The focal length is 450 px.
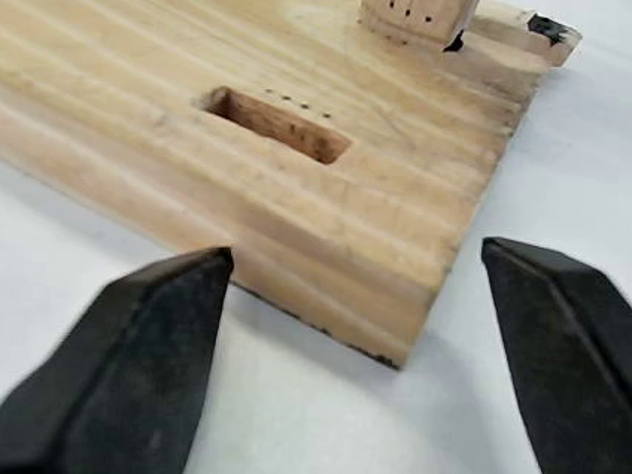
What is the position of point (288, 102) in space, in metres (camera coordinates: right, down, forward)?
(-0.008, -0.038, 0.127)

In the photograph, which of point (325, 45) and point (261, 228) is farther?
point (325, 45)

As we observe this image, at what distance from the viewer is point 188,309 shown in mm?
76

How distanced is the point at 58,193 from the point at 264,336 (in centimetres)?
6.9

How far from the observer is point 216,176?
9.7 cm

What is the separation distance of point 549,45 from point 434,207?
166 mm

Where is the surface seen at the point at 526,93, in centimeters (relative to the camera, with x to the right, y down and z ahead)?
(7.8, -5.3, 16.6)

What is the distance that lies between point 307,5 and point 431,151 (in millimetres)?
115

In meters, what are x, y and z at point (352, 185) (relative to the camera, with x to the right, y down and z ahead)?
(0.008, -0.011, 0.099)

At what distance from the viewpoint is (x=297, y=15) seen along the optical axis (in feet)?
0.60

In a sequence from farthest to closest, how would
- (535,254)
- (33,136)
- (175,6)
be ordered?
1. (175,6)
2. (33,136)
3. (535,254)

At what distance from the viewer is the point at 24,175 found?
124 millimetres

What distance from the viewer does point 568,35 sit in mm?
225

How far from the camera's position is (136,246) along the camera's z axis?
0.11m

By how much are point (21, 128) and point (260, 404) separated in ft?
0.30

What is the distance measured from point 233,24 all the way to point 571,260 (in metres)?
0.14

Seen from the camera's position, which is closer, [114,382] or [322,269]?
[114,382]

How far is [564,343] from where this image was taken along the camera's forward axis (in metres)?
0.06

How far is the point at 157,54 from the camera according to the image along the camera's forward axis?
0.437 feet

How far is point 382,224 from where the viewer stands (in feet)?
0.30

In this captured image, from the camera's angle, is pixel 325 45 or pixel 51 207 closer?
pixel 51 207

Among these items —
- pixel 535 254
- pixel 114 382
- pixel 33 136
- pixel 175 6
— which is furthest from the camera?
pixel 175 6

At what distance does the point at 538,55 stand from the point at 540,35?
0.02m
